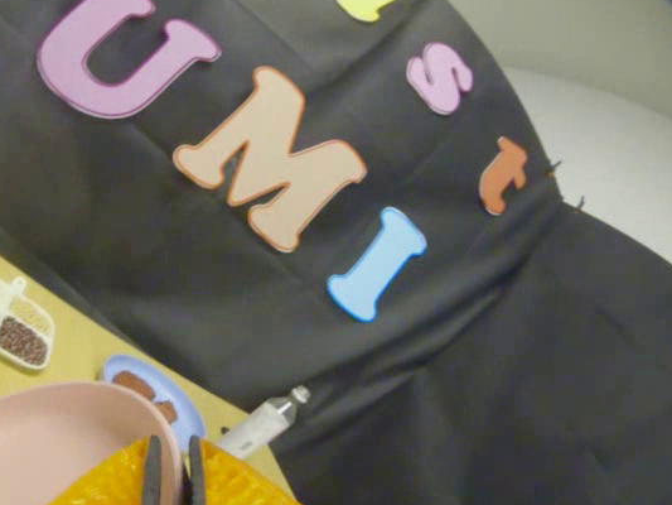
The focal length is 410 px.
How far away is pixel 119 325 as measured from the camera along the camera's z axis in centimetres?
75.4

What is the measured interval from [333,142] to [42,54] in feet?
2.055

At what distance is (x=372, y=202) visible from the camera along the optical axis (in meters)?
0.964

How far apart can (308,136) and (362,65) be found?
253 millimetres

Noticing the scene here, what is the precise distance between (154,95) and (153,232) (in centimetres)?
31.2

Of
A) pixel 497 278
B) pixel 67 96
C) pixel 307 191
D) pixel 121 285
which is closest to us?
pixel 67 96

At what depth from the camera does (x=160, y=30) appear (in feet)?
2.113

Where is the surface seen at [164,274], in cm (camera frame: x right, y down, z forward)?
(-34.2, 5.0, 77.5)

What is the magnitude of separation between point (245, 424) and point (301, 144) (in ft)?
2.061

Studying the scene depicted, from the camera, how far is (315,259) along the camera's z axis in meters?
0.931

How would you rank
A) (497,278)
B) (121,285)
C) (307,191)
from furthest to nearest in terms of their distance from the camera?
(497,278) → (307,191) → (121,285)

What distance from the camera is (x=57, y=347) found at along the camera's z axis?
0.480 metres

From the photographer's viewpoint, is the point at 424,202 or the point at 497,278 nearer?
the point at 424,202

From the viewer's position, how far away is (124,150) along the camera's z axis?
2.213 feet

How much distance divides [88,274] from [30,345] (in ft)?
1.044

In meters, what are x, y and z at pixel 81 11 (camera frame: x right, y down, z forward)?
(-0.417, -0.553, 0.555)

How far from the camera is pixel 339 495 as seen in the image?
0.967 m

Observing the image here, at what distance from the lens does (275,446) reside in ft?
3.399

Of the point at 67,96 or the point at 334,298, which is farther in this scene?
the point at 334,298

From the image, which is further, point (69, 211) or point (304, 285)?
point (304, 285)

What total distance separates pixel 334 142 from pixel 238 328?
0.517m

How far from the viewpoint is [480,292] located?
119.6 cm

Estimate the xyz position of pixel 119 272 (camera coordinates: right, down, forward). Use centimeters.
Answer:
(-42.1, 4.2, 72.8)
